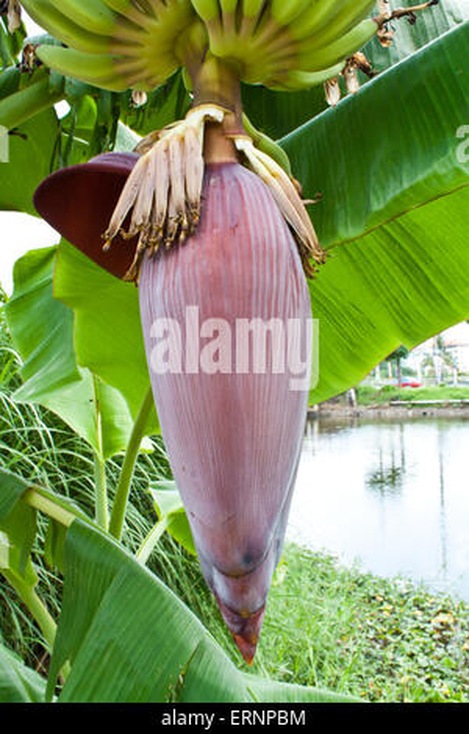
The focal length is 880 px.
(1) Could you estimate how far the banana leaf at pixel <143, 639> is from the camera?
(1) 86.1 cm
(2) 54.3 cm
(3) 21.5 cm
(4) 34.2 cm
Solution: 1
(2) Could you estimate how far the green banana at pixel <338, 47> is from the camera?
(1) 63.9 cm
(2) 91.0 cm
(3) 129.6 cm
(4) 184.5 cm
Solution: 1
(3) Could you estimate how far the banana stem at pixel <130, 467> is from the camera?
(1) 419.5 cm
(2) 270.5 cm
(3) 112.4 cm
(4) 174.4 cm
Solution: 3
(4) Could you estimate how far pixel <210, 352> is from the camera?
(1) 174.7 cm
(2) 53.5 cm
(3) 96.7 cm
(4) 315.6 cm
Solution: 2
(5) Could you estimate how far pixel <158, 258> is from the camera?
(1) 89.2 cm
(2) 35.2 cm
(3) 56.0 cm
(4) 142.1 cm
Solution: 3
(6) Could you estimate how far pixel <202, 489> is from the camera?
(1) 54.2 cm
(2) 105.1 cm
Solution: 1
